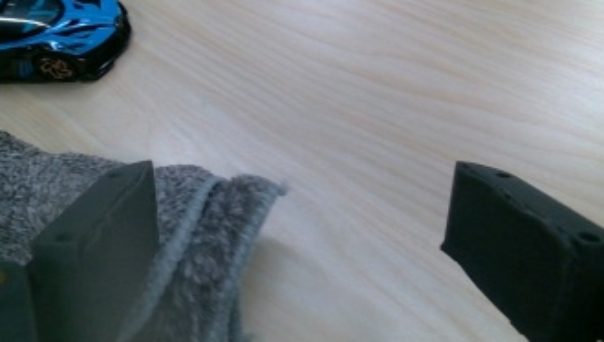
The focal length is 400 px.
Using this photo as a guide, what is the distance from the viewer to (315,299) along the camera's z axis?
0.534 ft

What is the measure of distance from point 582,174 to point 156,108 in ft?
0.690

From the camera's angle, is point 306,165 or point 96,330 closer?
point 96,330

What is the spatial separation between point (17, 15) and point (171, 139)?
0.373 ft

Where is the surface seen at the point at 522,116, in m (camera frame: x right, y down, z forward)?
(0.111, -0.028, 0.210)

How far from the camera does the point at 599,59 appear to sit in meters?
0.231

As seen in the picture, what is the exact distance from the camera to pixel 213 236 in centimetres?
11.5

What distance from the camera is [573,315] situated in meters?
0.067

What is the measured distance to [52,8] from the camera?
0.687 ft

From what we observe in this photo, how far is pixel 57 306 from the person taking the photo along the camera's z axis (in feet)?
0.193

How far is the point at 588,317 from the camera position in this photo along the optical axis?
0.221ft

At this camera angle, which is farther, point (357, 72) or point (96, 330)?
point (357, 72)

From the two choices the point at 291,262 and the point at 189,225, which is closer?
the point at 189,225

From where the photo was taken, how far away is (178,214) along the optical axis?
118 millimetres

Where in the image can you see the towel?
(17, 205)

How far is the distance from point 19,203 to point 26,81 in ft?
0.435

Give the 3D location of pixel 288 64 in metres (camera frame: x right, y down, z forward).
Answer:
(-0.008, -0.060, 0.224)

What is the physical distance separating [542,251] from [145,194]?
0.250 ft
